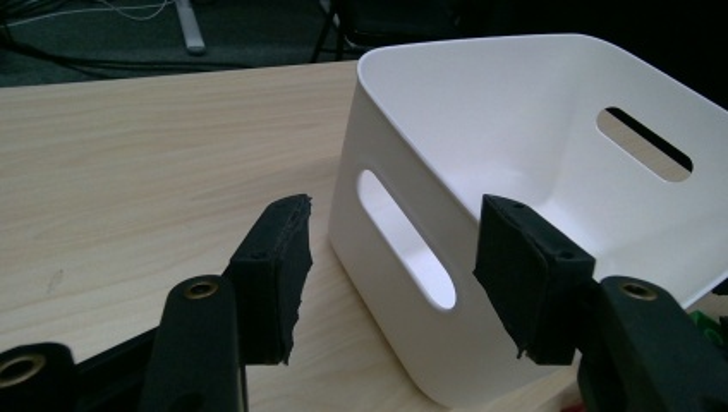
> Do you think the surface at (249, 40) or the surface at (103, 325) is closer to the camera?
The surface at (103, 325).
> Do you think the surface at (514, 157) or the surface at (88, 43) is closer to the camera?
The surface at (514, 157).
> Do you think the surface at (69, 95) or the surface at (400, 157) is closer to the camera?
The surface at (400, 157).
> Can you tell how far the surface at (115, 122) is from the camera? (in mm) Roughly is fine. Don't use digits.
Three hundred thirty millimetres.
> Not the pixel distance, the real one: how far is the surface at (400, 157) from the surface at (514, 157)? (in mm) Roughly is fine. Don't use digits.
Two hundred sixty-two millimetres.
